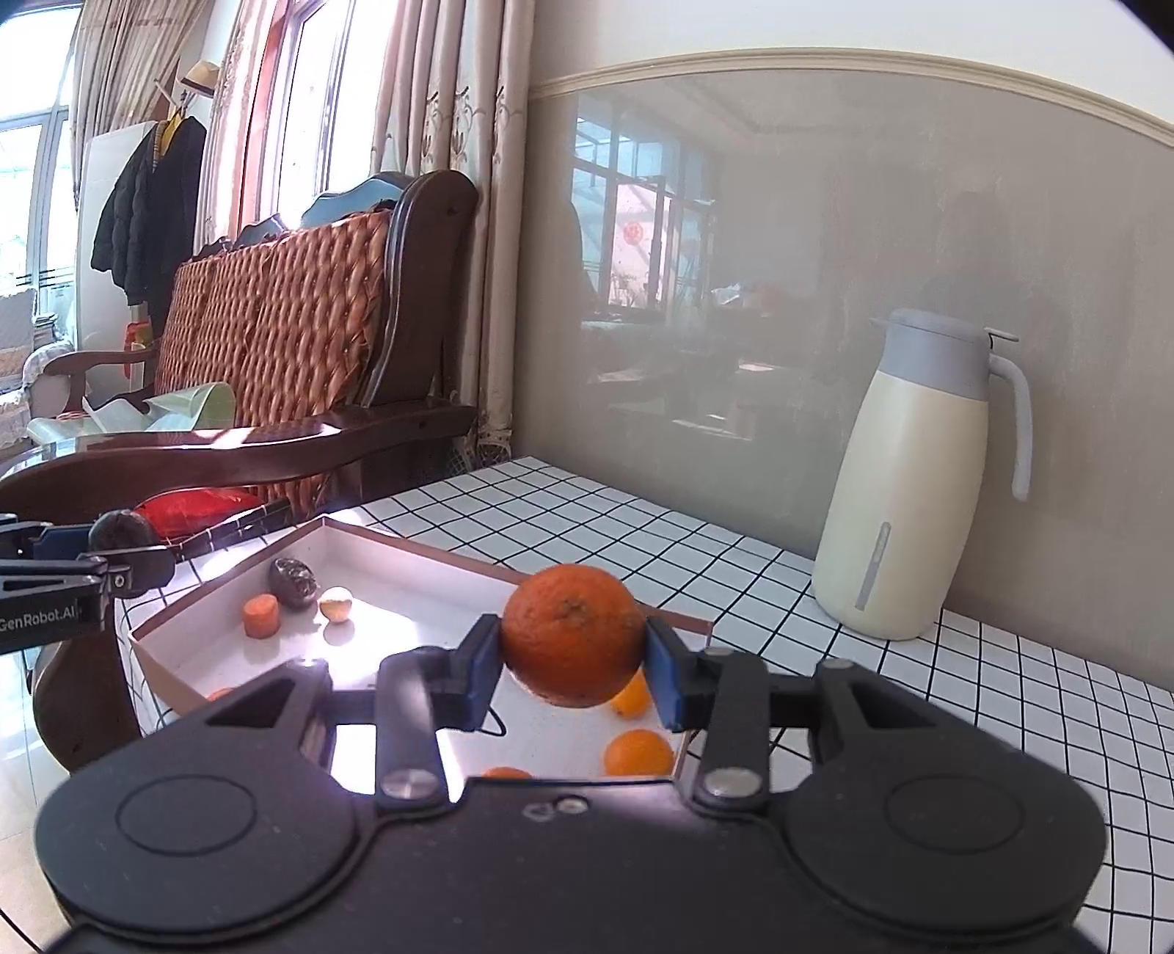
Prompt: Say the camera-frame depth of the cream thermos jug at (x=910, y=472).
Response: 14.3 inches

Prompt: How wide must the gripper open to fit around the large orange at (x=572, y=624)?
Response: 1.3 inches

